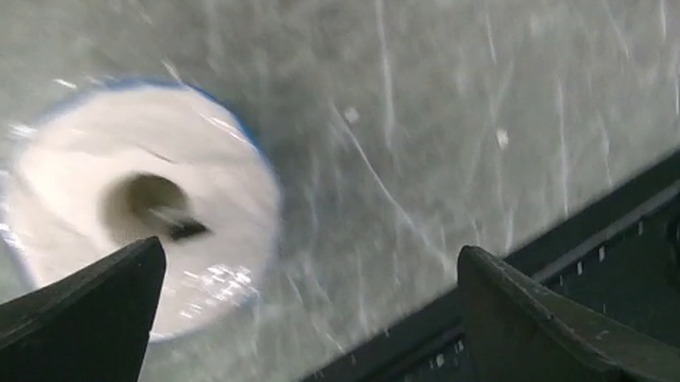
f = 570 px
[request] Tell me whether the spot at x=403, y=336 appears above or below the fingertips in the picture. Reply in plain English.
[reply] The spot at x=403, y=336 appears below the fingertips in the picture.
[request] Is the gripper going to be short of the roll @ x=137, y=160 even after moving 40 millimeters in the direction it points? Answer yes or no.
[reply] Yes.
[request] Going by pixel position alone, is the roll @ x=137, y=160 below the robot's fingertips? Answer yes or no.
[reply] No.
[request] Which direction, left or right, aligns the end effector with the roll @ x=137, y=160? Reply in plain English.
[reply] To center on the roll @ x=137, y=160, the arm must translate left.
